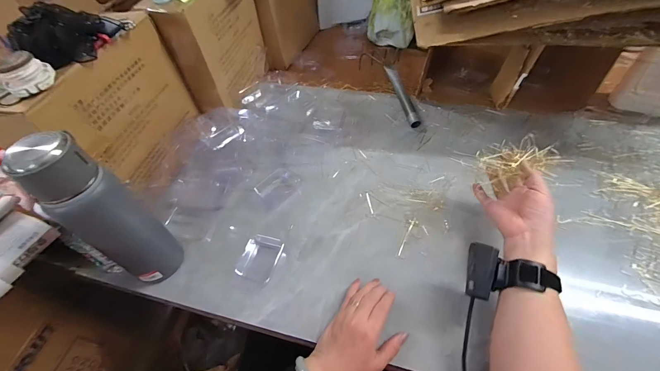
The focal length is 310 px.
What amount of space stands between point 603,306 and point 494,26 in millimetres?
462

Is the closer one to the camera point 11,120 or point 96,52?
point 11,120

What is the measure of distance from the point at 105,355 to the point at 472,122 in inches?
37.13

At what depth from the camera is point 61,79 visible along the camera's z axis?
0.429 metres

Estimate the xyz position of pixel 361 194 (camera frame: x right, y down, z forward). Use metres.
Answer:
(0.060, 0.018, 0.594)

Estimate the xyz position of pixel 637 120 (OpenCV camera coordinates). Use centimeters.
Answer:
(67.7, -14.4, 67.5)

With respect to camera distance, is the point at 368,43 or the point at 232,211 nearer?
the point at 232,211

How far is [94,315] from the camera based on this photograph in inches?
23.95

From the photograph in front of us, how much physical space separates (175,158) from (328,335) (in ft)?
1.593

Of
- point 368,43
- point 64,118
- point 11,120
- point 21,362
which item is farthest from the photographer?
point 368,43

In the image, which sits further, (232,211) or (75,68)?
(232,211)

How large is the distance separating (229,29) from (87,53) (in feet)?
1.007

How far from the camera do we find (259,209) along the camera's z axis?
1.949 feet

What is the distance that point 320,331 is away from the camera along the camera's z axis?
17.65 inches

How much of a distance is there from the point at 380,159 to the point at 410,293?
0.947 ft

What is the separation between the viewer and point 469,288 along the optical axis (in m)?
0.410

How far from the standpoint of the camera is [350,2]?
101.3cm

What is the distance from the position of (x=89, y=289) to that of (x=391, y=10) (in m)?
0.983

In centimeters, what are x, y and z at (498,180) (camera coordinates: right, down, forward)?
(27.3, -0.8, 49.6)

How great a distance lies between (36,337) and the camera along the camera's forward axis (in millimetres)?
506

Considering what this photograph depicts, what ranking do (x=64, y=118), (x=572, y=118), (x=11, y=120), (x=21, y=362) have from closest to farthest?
(x=11, y=120) < (x=64, y=118) < (x=21, y=362) < (x=572, y=118)

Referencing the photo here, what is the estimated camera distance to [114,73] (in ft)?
1.658

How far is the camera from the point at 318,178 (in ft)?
2.070
